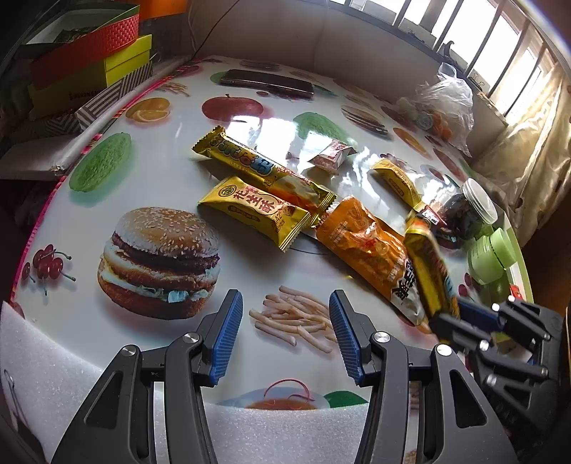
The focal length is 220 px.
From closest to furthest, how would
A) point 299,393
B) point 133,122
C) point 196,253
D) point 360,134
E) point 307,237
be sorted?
point 299,393
point 196,253
point 307,237
point 133,122
point 360,134

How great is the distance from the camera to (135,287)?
120 millimetres

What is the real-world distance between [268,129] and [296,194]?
4.82 inches

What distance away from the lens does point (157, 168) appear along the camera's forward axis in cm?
17.0

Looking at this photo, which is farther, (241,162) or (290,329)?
(241,162)

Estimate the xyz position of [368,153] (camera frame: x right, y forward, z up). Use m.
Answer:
(0.113, 0.262, 0.115)

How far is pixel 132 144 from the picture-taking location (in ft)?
0.58

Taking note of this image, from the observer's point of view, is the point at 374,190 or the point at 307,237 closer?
the point at 307,237

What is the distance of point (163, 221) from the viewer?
0.484 feet

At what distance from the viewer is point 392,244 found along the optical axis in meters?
0.17

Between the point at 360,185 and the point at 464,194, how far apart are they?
0.492ft

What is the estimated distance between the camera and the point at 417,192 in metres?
0.23

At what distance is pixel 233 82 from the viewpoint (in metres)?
0.29

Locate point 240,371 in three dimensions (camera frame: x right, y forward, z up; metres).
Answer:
(-0.026, 0.113, -0.079)

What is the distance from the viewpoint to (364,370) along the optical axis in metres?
0.07

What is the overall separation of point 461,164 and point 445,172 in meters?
0.16

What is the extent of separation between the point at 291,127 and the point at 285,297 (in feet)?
0.68

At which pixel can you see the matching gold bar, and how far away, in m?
(264, 167), 0.166 m
